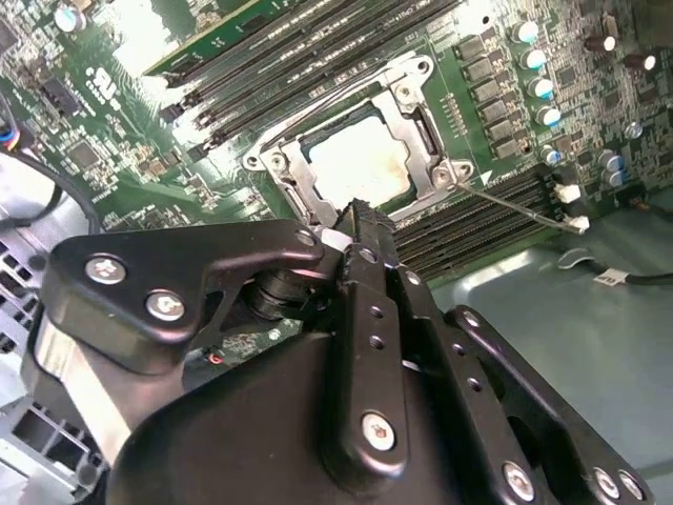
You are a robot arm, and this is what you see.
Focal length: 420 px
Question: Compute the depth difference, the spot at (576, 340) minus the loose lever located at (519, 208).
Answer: -3.9 cm

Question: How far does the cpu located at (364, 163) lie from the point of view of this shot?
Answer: 20.6 cm

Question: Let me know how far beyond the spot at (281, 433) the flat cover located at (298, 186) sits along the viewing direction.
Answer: 15.1 cm

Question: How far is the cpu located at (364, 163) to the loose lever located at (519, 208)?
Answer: 9.0 cm

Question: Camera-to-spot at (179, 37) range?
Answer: 18.4 cm

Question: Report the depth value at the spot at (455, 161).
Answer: 21.2 cm

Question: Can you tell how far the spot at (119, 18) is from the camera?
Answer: 18.0 cm

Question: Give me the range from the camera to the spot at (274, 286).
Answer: 10.6 cm

